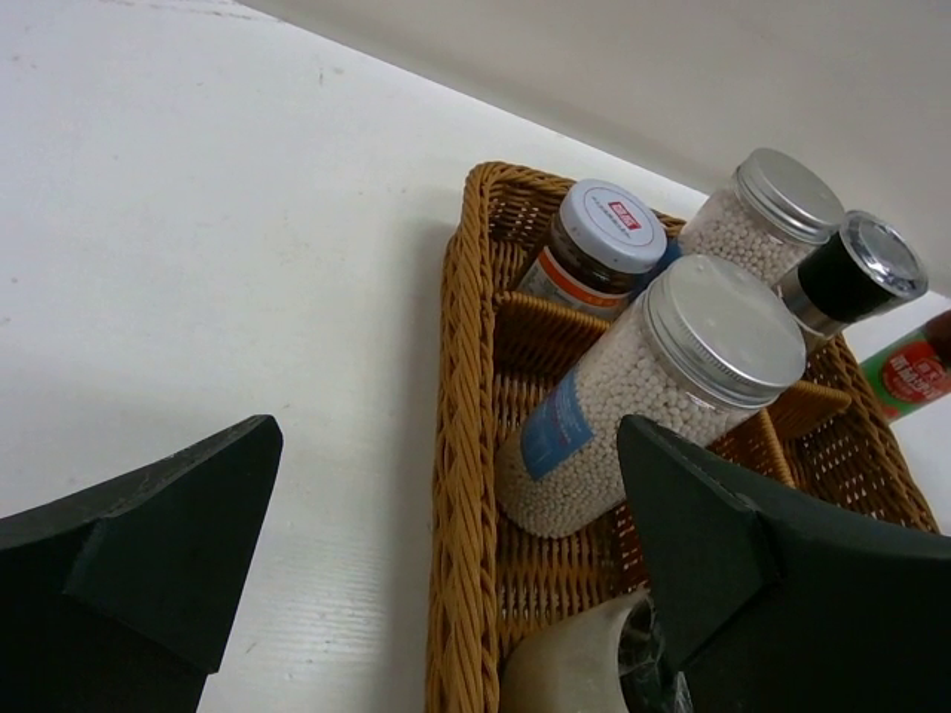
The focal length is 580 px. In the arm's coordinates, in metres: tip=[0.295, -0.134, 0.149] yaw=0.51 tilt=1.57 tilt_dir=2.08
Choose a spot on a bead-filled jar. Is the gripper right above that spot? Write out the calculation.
Bead-filled jar: at (708, 348)
Spot straight below the gripper: (327, 590)
Error right in the picture ≈ 0.080 m
Error up in the picture ≈ 0.038 m
Picture right, in the arm's axes = (cos(yaw), sin(yaw)) = (cos(0.51), sin(0.51)) = (0.873, 0.488)
Picture up, in the arm's axes = (-sin(yaw), cos(yaw)) = (-0.488, 0.873)
Move = error right × picture right + error up × picture up = 0.080 × (0.873, 0.488) + 0.038 × (-0.488, 0.873) = (0.051, 0.072) m
Target = tip + move = (0.295, -0.134) + (0.051, 0.072) = (0.346, -0.062) m
Length of the move = √(0.051² + 0.072²) = 0.088 m
Lined up (within 0.02 m)? 0.088 ≥ 0.02, so no
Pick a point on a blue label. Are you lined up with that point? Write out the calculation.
Blue label: at (556, 430)
Spot straight below the gripper: (327, 590)
Error right in the picture ≈ 0.071 m
Error up in the picture ≈ 0.052 m
Picture right, in the arm's axes = (cos(yaw), sin(yaw)) = (cos(0.51), sin(0.51)) = (0.873, 0.488)
Picture up, in the arm's axes = (-sin(yaw), cos(yaw)) = (-0.488, 0.873)
Move = error right × picture right + error up × picture up = 0.071 × (0.873, 0.488) + 0.052 × (-0.488, 0.873) = (0.037, 0.080) m
Target = tip + move = (0.295, -0.134) + (0.037, 0.080) = (0.332, -0.054) m
Length of the move = √(0.037² + 0.080²) = 0.088 m
Lined up (within 0.02 m)? 0.088 ≥ 0.02, so no
